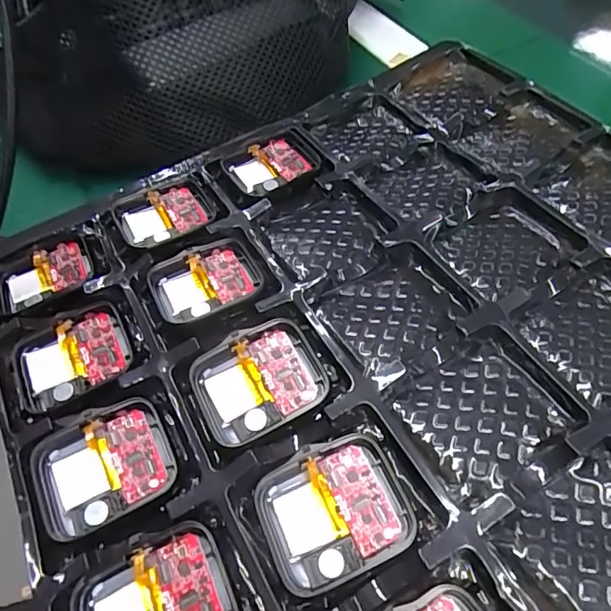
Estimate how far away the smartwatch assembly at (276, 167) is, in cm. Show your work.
Edges: (235, 185), (309, 145)
Real size ≈ 4.1 cm
Apparent size = √((309 - 235)² + (185 - 145)²) = 84 px
Focal length ≈ 490 px
Depth = focal length · real size / apparent size = 490 · 4.1 / 84 = 23.9 cm
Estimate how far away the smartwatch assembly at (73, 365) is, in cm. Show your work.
Edges: (18, 393), (128, 338)
Real size ≈ 4.7 cm
Apparent size = √((128 - 18)² + (393 - 338)²) = 123 px
Depth = focal length · real size / apparent size = 490 · 4.7 / 123 = 18.7 cm
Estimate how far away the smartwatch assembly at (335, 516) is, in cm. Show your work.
Edges: (267, 543), (397, 479)
Real size ≈ 4.3 cm
Apparent size = √((397 - 267)² + (543 - 479)²) = 145 px
Depth = focal length · real size / apparent size = 490 · 4.3 / 145 = 14.5 cm
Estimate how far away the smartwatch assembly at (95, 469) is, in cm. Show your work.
Edges: (37, 501), (166, 434)
Real size ≈ 4.8 cm
Apparent size = √((166 - 37)² + (501 - 434)²) = 145 px
Depth = focal length · real size / apparent size = 490 · 4.8 / 145 = 16.2 cm
